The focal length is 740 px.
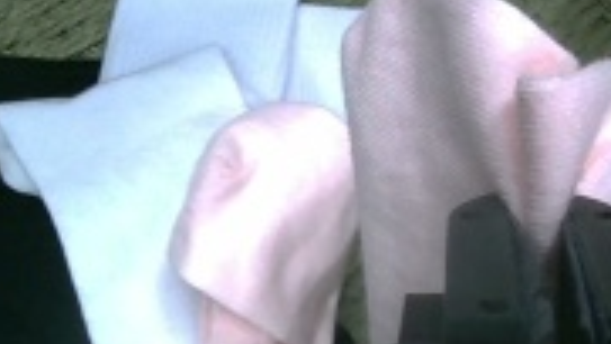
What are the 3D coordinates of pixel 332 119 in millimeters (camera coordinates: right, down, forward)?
(11, -19, 276)

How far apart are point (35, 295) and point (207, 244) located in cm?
7.7

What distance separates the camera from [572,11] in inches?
13.88

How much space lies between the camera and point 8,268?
0.287 metres

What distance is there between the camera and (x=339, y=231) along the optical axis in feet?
0.899

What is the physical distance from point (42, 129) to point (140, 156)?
0.112 ft

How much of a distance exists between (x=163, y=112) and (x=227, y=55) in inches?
1.48

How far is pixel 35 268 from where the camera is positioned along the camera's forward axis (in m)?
0.288

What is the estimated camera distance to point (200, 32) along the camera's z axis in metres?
0.316

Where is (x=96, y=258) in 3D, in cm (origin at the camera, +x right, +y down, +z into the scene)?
(-7.2, 3.1, 28.1)

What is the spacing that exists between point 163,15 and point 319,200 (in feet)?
0.356

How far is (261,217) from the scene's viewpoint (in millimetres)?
255

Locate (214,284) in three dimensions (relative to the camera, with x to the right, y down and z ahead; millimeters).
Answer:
(-28, 37, 248)

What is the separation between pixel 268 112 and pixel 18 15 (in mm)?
117

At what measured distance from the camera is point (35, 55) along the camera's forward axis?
1.052ft

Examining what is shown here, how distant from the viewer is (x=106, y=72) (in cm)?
31.0

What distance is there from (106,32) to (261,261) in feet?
0.427

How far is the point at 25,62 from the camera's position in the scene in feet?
1.027
